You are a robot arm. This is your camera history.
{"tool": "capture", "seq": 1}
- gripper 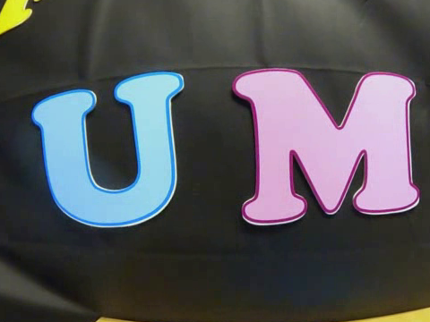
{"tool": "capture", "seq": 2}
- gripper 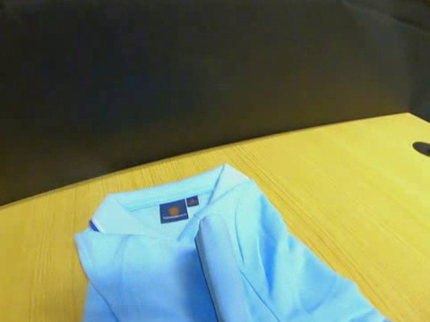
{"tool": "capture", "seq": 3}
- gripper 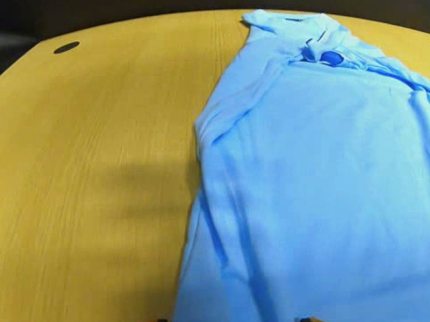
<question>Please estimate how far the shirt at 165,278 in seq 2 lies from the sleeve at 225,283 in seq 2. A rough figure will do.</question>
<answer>approximately 7 cm</answer>
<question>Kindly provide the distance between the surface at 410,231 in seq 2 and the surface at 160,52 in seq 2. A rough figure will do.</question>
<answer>approximately 29 cm</answer>
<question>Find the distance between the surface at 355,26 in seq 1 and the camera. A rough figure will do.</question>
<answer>approximately 47 cm</answer>
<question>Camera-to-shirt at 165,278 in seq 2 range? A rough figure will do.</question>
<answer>approximately 20 cm</answer>
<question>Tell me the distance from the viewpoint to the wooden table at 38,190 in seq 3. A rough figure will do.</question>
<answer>approximately 20 cm</answer>
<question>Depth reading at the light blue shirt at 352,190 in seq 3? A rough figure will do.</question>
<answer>approximately 17 cm</answer>
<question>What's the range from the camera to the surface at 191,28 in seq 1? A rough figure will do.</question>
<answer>approximately 51 cm</answer>
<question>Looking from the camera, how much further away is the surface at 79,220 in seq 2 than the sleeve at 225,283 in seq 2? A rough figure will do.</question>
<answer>approximately 12 cm</answer>
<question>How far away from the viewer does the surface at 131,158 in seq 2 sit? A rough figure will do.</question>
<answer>approximately 33 cm</answer>
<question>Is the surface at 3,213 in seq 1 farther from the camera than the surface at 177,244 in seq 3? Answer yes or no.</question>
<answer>yes</answer>
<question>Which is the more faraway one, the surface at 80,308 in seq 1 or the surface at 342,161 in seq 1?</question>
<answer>the surface at 80,308 in seq 1</answer>
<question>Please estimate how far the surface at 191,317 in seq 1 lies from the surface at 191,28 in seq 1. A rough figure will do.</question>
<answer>approximately 70 cm</answer>
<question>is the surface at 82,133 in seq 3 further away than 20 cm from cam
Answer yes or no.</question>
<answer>yes</answer>
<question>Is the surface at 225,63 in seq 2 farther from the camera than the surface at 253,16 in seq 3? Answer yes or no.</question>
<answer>no</answer>
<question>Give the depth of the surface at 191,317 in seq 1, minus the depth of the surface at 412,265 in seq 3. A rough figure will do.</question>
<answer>44 cm</answer>
